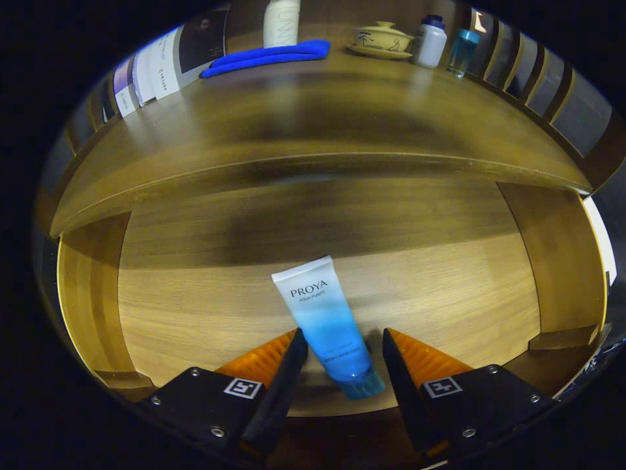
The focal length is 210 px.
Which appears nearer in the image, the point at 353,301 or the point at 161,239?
the point at 353,301

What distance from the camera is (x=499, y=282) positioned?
0.145 m

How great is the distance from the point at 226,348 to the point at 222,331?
0.017 metres

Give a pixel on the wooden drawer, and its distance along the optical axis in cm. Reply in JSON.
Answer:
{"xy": [180, 307], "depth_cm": 15.2}

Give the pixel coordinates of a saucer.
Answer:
(378,54)

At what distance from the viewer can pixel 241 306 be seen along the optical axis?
15.3 cm

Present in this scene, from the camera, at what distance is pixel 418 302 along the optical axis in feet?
0.483

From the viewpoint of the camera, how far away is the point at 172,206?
191 mm

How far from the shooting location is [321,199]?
18.6 cm

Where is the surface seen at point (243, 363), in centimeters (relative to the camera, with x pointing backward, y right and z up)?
(-8.9, -4.0, -7.6)

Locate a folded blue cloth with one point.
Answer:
(272, 54)

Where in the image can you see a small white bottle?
[430, 41]

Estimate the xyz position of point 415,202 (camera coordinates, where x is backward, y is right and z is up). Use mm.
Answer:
(-181, 94, 36)

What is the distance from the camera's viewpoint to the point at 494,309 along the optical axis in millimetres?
136

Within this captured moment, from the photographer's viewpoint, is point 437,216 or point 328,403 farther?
point 437,216

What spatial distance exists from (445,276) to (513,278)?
0.097m

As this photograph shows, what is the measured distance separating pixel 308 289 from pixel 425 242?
0.367ft

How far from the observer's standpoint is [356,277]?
15.8 cm

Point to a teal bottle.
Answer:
(462,53)

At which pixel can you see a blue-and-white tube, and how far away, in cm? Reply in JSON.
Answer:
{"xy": [327, 320], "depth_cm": 12.2}

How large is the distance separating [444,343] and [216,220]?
0.235m

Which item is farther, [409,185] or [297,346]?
[409,185]

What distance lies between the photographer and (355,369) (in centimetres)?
11.1
